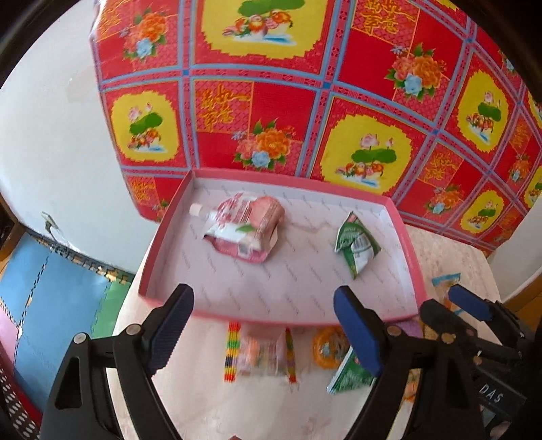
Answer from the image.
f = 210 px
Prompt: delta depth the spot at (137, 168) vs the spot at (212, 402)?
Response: ~151 millimetres

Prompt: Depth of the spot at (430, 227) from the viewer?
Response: ~281 millimetres

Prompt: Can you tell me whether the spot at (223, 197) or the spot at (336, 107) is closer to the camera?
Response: the spot at (336, 107)

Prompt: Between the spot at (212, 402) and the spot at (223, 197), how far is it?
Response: ~226 millimetres

